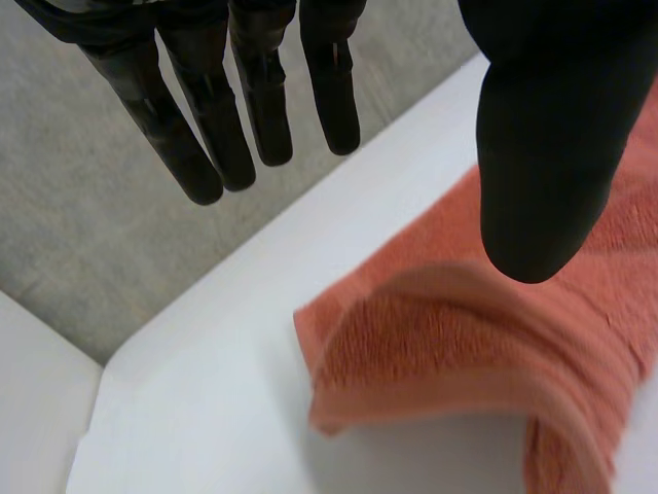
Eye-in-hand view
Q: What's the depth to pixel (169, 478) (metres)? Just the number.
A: 0.289
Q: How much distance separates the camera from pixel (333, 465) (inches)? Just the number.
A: 8.7
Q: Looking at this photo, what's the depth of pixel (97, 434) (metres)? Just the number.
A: 0.404
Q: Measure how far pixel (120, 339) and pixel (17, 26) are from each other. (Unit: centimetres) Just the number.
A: 39.9
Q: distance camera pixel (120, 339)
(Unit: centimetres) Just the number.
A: 57.4
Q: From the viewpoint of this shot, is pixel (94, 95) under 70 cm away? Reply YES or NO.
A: YES
